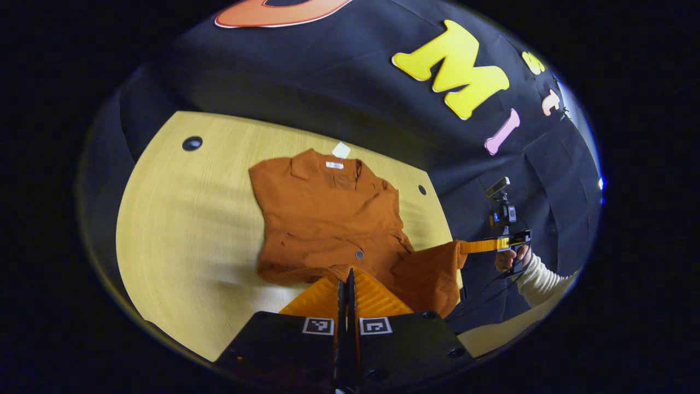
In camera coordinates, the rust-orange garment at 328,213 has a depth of 38.6 cm.
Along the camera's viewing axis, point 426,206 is 66.2 cm out.
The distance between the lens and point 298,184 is 37.9 cm.
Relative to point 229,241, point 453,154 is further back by 35.9 cm.
